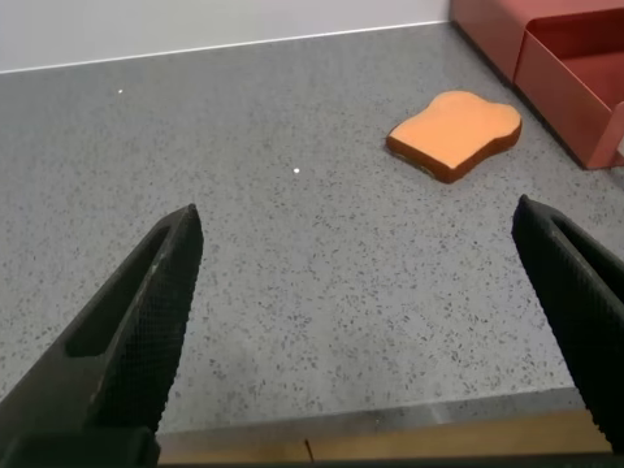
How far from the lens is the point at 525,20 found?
43.0cm

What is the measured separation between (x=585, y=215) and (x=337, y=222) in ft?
0.679

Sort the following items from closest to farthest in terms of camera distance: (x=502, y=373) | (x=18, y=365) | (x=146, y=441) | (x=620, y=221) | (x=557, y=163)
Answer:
1. (x=146, y=441)
2. (x=502, y=373)
3. (x=18, y=365)
4. (x=620, y=221)
5. (x=557, y=163)

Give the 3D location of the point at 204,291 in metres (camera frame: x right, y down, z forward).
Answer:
(-0.082, 0.044, 0.325)

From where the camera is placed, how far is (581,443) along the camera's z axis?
242 millimetres

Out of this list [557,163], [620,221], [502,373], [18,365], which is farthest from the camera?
[557,163]

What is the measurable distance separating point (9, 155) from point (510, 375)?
0.550 meters

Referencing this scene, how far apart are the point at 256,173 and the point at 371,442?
264mm

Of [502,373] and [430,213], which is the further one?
[430,213]

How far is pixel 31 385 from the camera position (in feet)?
0.224

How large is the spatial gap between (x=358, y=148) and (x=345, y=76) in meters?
0.160

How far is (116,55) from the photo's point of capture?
0.632 metres

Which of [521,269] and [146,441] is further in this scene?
[521,269]

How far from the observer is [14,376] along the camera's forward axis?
29.1 cm

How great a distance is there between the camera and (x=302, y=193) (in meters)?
0.391

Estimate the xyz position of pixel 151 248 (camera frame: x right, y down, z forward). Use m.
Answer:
(-0.038, 0.003, 0.100)

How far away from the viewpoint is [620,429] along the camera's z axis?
0.076m

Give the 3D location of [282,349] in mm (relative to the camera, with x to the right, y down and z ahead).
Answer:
(-19, 78, 285)

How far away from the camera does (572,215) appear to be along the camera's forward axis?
0.341m

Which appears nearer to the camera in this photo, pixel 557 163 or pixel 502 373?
pixel 502 373

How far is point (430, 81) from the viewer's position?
1.675ft

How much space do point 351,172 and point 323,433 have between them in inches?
9.34

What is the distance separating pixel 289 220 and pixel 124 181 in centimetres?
18.6
